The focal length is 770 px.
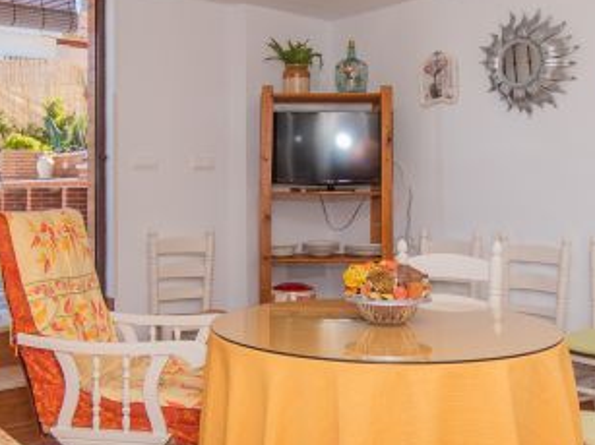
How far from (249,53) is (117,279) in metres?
1.80

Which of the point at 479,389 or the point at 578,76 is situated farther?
the point at 578,76

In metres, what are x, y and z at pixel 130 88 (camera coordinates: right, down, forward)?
(-1.05, -0.85, 5.05)

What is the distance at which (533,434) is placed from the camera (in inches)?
71.4

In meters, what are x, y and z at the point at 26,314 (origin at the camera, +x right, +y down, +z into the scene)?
(-0.93, 0.32, 2.71)

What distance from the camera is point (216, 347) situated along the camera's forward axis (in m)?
2.09

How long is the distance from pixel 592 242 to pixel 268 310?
2.31m

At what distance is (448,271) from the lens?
3.24 meters

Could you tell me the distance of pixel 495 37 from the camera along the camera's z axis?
15.3ft

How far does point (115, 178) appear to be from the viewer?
4970mm

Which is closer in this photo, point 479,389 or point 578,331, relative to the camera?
point 479,389

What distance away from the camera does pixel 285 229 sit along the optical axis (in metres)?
5.65

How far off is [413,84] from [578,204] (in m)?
1.52

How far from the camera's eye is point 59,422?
255 centimetres

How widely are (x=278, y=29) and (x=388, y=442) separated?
4311 millimetres

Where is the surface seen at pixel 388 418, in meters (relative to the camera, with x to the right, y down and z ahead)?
(0.21, 0.44, 1.71)

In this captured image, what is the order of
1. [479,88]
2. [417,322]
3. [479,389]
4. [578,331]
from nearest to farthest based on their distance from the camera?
[479,389] → [417,322] → [578,331] → [479,88]

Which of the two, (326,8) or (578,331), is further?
(326,8)

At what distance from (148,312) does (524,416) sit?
140 inches

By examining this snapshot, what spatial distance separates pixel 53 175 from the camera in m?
9.23

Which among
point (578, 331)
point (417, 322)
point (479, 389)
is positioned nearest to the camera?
point (479, 389)

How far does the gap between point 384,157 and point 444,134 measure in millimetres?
456

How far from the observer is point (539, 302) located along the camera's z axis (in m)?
4.39
